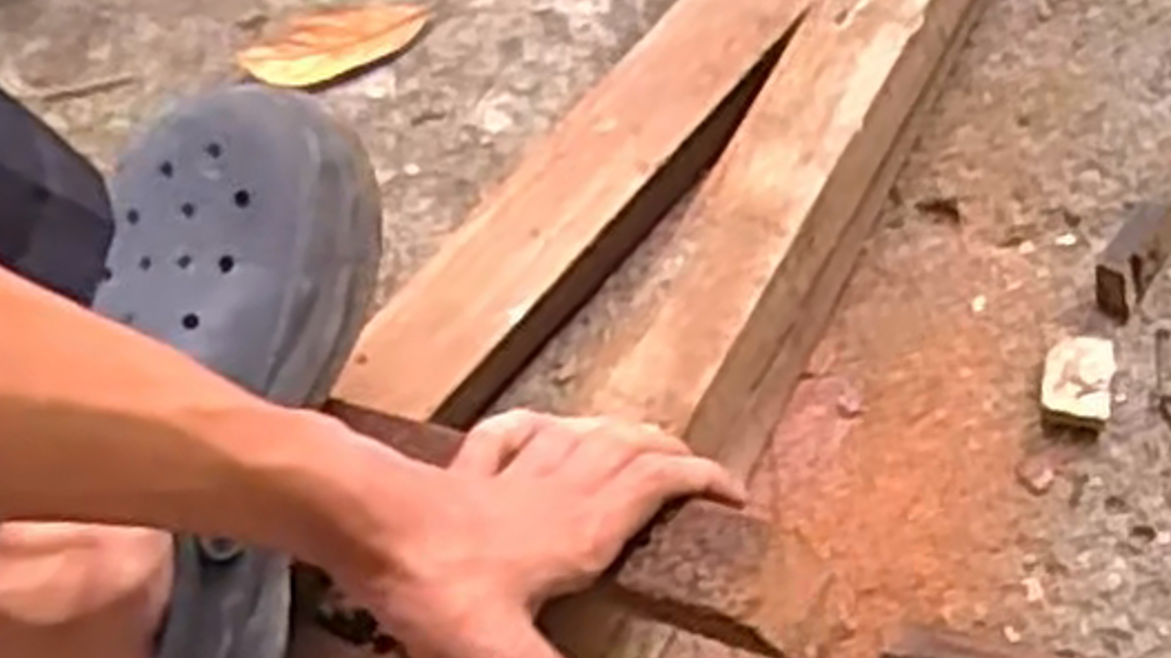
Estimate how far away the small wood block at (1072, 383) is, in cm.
71.8
